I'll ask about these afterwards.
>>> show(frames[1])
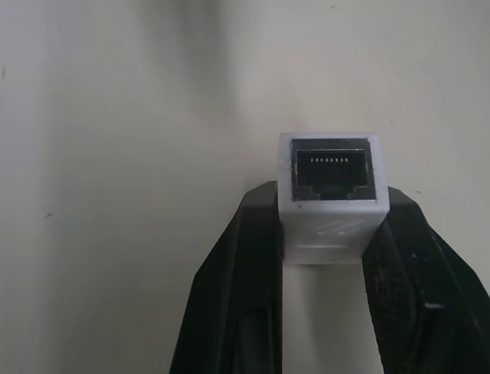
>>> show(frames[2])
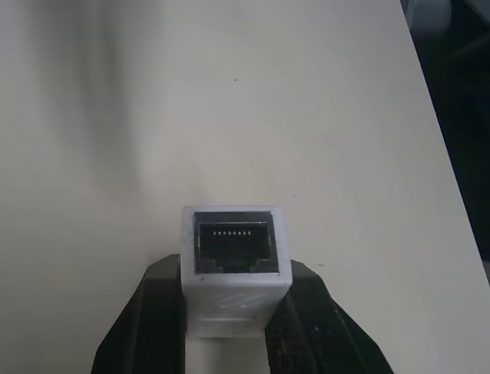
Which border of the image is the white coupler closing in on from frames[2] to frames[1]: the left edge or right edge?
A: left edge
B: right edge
B
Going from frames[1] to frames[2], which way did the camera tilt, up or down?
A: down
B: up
B
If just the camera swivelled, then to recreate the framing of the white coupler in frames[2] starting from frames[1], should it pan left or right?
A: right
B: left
A
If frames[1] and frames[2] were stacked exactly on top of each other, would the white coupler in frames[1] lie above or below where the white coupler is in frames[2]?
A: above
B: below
A
